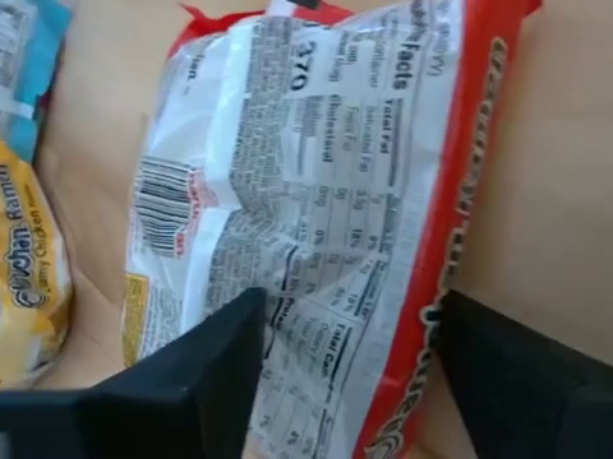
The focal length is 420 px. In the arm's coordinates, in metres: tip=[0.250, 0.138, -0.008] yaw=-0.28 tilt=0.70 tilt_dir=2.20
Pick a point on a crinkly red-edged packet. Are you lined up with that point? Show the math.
Crinkly red-edged packet: pixel (318, 218)
Going straight down, the gripper lands at: (355, 301)
Gap right in the image ~ 0.001 m
Gap up in the image ~ 0.020 m
Image right, in the arm's axes = (cos(yaw), sin(yaw)) = (cos(-0.28), sin(-0.28)) = (0.961, -0.276)
Image up, in the arm's axes = (-sin(yaw), cos(yaw)) = (0.276, 0.961)
Move = gap right * image right + gap up * image up = 0.001 * (0.961, -0.276) + 0.020 * (0.276, 0.961) = (0.006, 0.019) m
New position = tip + move = (0.250, 0.138) + (0.006, 0.019) = (0.256, 0.157) m
Length of the move = sqrt(0.006**2 + 0.019**2) = 0.01992 m
Lined up (within 0.02 m)? 0.01992 < 0.02, so yes
